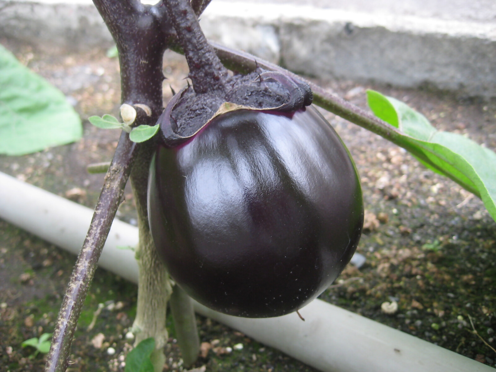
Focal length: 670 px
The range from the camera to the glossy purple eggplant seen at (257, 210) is 11 in.
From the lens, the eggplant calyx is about 12 in away.
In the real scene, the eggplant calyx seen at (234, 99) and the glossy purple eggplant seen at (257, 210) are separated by 2 in, point to point.
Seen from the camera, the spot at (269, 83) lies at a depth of 12 in.
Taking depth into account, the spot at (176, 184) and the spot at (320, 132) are 3 in apart.
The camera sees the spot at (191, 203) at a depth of 11 in.
